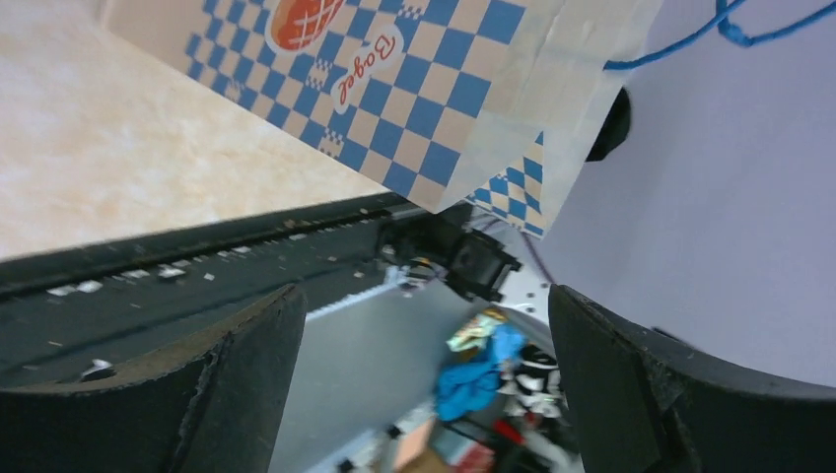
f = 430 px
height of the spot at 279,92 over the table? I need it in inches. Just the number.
7.1

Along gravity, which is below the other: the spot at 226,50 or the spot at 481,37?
spot at 226,50

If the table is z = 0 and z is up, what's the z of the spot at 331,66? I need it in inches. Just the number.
8.1

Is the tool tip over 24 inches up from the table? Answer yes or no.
no

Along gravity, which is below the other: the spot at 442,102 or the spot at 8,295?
spot at 8,295

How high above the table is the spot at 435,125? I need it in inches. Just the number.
10.5

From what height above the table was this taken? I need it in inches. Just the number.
14.2

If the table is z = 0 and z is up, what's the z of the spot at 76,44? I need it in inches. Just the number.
0.0

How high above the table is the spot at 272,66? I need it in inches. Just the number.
6.7

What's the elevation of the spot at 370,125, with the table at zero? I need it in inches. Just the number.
9.4

